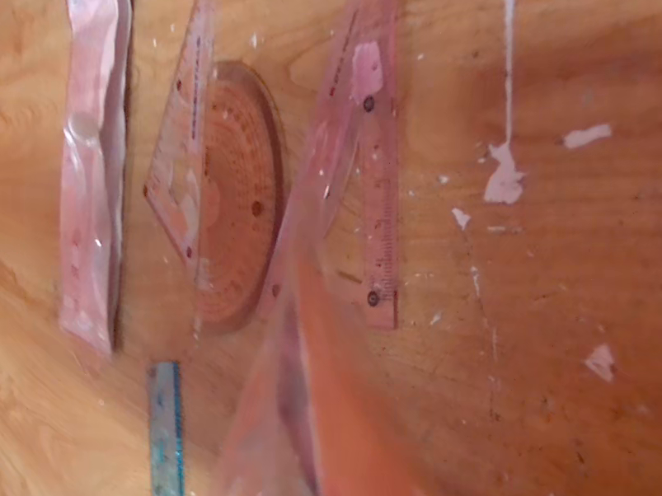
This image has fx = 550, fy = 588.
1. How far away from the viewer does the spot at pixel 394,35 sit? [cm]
Its depth is about 15.8 cm.
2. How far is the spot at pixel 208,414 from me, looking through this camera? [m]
Maybe 0.229 m.
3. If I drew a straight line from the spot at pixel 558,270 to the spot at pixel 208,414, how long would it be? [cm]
Around 16.1 cm, point to point.
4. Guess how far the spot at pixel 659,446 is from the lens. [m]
I'd estimate 0.095 m.
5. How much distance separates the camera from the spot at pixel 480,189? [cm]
Its depth is about 13.2 cm.
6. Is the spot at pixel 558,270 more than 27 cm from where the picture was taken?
no
